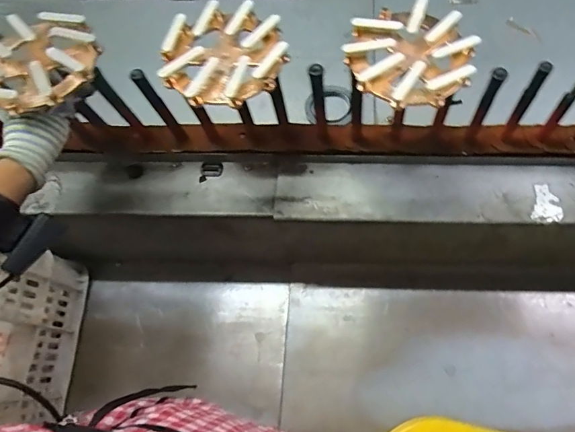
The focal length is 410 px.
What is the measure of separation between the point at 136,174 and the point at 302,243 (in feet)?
0.90

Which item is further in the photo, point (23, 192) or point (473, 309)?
point (473, 309)

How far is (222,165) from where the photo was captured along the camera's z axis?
0.62 m

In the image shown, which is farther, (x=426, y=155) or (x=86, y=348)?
(x=86, y=348)

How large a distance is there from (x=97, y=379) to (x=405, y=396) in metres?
0.49

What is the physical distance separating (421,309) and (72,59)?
23.36 inches

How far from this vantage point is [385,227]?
55.8cm

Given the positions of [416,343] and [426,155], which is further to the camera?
[416,343]

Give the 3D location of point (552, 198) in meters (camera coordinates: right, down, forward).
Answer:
(0.360, -0.024, 0.513)

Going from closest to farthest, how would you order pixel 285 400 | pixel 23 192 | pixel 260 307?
pixel 23 192, pixel 285 400, pixel 260 307

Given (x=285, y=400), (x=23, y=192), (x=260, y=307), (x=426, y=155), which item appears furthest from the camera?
(x=260, y=307)

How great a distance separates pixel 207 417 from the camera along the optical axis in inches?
18.46

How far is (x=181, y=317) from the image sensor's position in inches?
28.90

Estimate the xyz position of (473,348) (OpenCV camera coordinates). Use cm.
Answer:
(29.3, 20.6, 61.5)

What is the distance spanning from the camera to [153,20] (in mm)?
886

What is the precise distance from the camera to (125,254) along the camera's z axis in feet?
2.46

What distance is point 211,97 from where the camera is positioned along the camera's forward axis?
443 millimetres

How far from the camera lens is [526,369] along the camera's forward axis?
0.59 meters

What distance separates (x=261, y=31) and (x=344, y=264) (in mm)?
396

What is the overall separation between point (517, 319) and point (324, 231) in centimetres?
34.7

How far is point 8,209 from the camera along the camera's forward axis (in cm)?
48.1

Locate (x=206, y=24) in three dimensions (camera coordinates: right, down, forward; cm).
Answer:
(-9.0, -22.0, 48.2)

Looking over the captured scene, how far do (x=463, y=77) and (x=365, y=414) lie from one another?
496 mm
